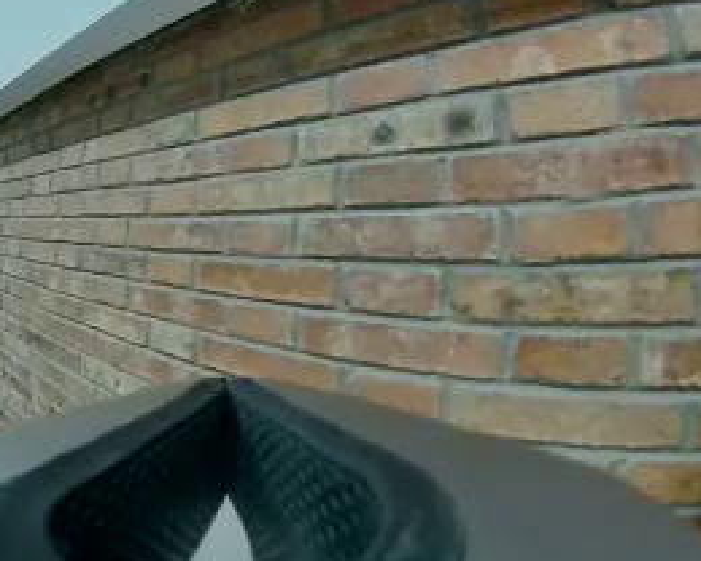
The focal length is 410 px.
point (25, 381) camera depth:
35.3 inches
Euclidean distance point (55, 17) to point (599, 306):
35.0 inches
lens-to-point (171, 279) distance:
23.6 inches
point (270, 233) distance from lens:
20.1 inches
